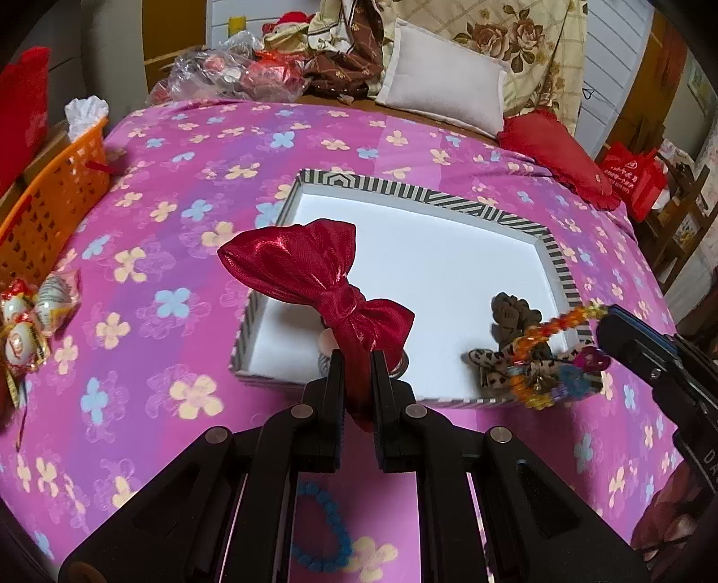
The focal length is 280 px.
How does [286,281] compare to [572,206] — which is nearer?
[286,281]

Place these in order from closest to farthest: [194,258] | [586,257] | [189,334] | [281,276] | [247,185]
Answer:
[281,276], [189,334], [194,258], [247,185], [586,257]

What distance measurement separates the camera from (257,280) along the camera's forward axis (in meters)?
0.116

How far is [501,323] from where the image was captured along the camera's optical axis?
0.759 ft

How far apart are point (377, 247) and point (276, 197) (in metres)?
0.137

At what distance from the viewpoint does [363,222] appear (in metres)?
0.293

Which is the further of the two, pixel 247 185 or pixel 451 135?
pixel 451 135

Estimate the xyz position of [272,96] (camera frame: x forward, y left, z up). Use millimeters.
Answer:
(536, 206, 489)

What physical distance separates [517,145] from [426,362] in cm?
72.8

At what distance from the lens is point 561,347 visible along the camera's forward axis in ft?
0.793

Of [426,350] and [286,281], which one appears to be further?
[426,350]

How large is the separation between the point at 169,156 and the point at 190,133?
9.0cm

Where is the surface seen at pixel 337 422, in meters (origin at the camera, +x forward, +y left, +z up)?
(0.076, 0.005, -0.038)

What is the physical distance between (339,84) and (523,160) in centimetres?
51.7

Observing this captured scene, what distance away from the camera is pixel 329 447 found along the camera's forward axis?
0.224 feet

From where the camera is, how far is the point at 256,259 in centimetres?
11.3

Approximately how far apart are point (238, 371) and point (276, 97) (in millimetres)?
660

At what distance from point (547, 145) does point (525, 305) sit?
64.7cm

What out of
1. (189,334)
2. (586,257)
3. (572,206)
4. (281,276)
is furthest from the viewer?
(572,206)

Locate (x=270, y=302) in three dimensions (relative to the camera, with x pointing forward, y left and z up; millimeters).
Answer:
(224, 71, -7)

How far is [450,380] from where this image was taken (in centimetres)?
20.9

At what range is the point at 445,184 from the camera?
359mm

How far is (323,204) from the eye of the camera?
300 millimetres
